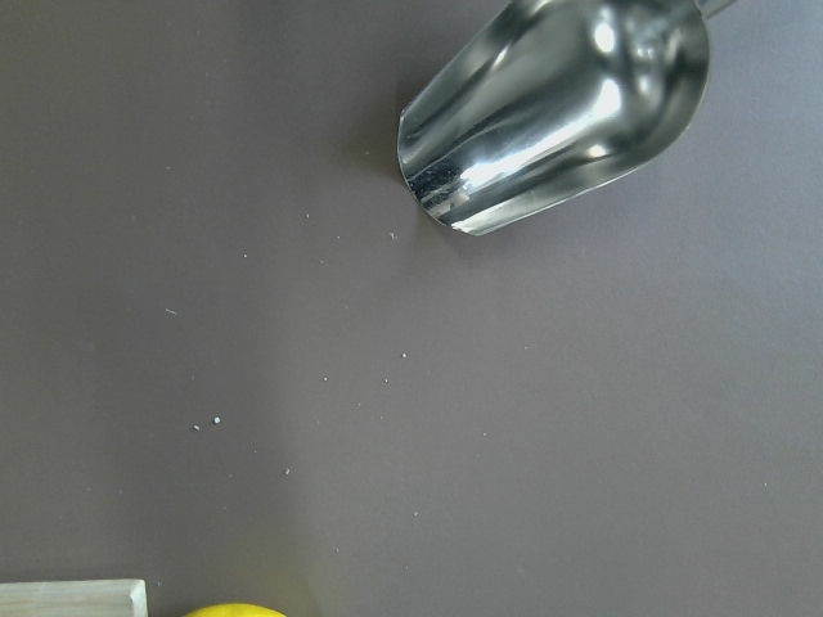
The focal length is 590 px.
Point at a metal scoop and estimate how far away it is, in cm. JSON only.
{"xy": [566, 109], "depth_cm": 28.0}
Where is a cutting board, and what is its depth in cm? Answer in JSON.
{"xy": [71, 598], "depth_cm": 30.5}
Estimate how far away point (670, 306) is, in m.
0.32
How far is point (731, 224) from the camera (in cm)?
32.1
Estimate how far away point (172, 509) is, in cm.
31.2
